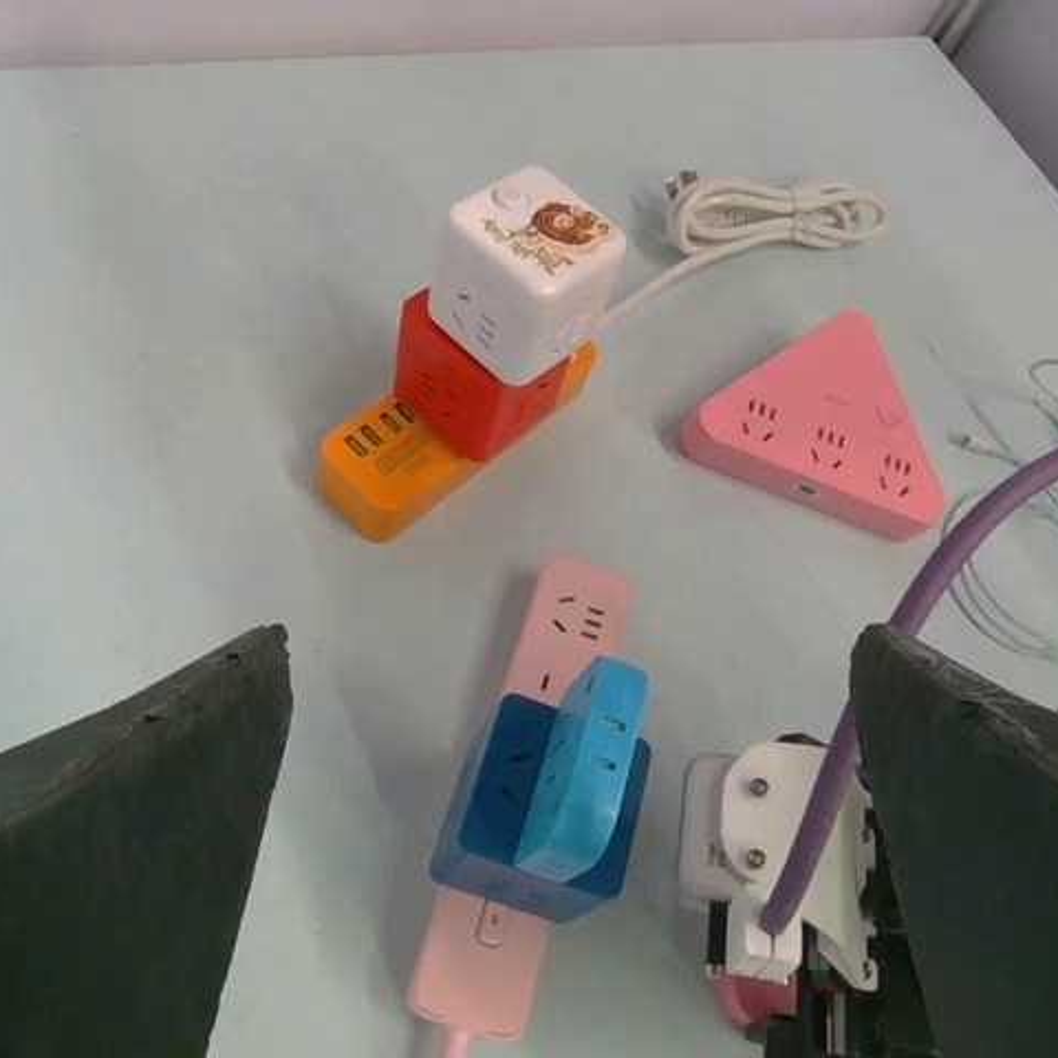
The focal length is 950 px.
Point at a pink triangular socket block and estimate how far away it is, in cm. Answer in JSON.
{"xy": [803, 430], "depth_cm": 51.9}
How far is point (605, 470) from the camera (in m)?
0.51
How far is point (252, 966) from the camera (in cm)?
35.1
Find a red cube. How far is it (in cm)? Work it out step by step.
Position in the image: (479, 413)
Opposite edges: (398, 350), (539, 418)
Span in the image = sqrt((539 - 398)**2 + (418 - 350)**2) = 157 px
True span ~ 7.1 cm
Distance from the camera = focal length * true span / span in the image = 950 * 7.1 / 157 = 43.0 cm
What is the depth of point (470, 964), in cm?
35.0
